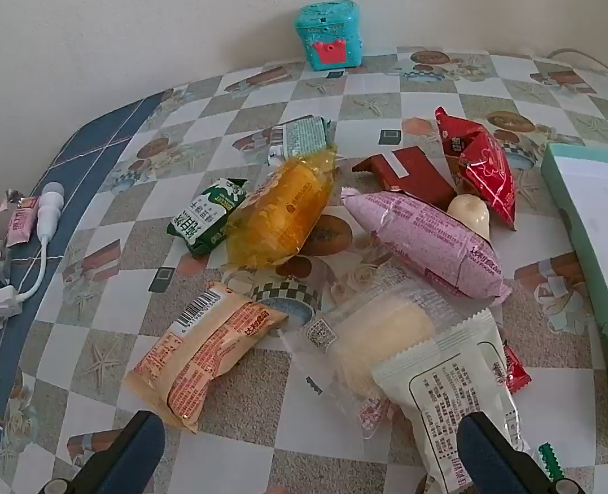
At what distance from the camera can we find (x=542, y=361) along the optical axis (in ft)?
0.549

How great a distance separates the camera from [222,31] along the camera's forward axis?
0.478 m

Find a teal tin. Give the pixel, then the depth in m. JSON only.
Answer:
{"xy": [329, 38], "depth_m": 0.396}

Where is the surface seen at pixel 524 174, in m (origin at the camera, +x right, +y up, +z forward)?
(0.190, 0.073, 0.257)

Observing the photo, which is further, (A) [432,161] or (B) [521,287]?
(A) [432,161]

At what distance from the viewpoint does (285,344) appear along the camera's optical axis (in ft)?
0.713

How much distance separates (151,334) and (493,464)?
0.250 m

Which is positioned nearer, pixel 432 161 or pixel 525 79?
pixel 432 161

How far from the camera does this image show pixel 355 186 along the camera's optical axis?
0.289 meters

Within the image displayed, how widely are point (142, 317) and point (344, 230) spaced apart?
17.7cm

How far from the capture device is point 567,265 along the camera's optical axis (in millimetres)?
200

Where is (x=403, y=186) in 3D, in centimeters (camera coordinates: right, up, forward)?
(7.1, 4.6, 24.3)

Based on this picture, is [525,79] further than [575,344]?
Yes

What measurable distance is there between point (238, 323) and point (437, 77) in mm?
377

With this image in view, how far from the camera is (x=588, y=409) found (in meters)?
0.140

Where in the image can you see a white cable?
(43, 263)

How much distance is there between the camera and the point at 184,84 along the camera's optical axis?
1.807 feet

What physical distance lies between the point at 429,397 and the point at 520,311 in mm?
104

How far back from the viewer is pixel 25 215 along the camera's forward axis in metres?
0.415

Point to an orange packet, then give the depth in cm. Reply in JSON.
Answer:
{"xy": [202, 357], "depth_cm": 18.4}
